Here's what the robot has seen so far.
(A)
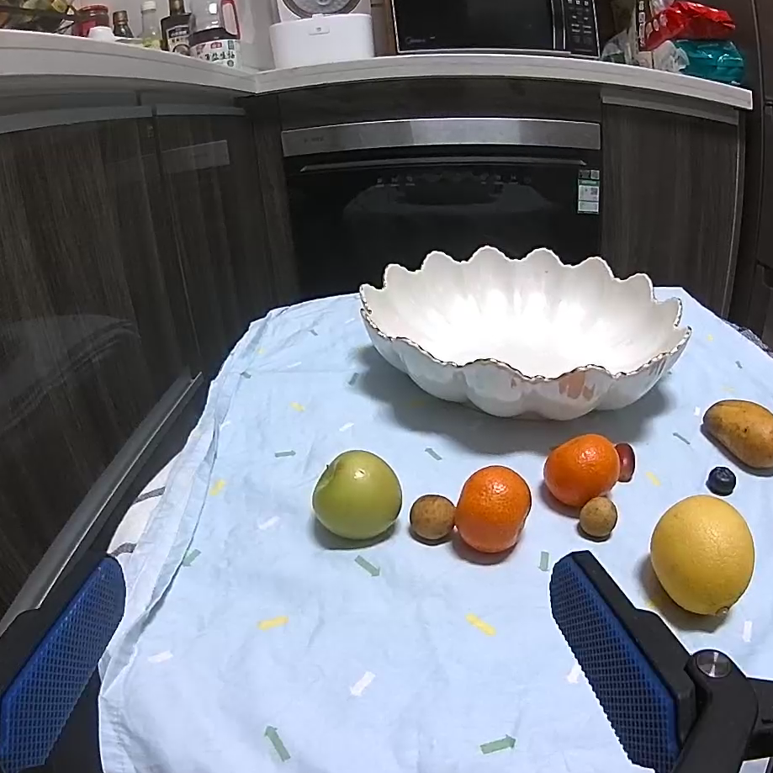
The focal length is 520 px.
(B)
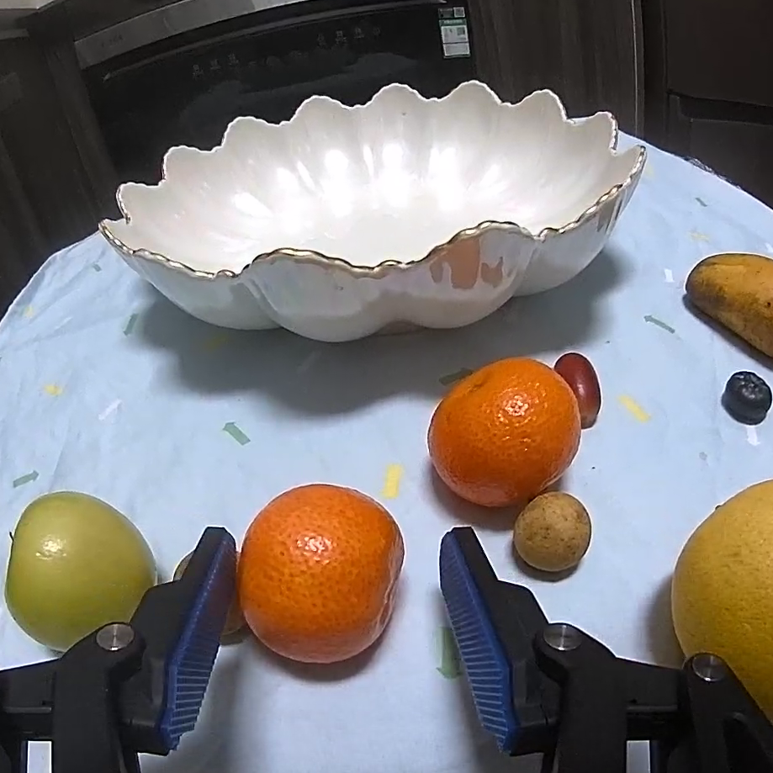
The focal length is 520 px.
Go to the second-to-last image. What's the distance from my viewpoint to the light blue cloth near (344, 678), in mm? ~204 mm
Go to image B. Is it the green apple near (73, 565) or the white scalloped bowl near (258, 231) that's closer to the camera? The green apple
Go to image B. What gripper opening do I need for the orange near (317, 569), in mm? ~37 mm
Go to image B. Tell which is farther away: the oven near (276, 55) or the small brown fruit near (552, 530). The oven
